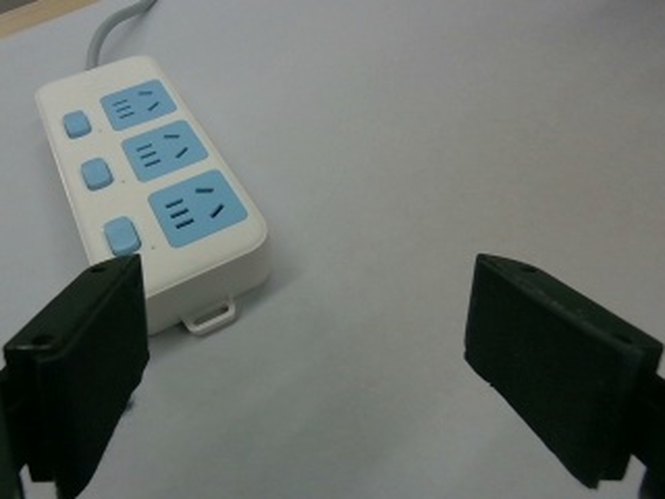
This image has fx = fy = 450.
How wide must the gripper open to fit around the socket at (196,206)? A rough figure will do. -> 3 cm
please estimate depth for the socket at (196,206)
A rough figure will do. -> 19 cm
